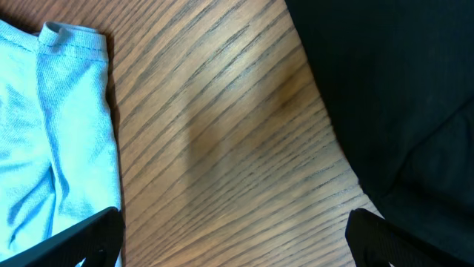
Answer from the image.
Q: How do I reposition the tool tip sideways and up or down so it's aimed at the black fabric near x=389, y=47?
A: 8.2 cm to the right, 5.9 cm up.
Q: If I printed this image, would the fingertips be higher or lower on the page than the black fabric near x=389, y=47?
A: Lower.
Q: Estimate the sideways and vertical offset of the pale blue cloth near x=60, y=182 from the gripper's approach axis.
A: 12.9 cm to the left, 3.5 cm down.
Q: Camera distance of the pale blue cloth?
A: 17.6 cm.
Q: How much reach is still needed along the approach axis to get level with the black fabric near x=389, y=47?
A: 6.4 cm.
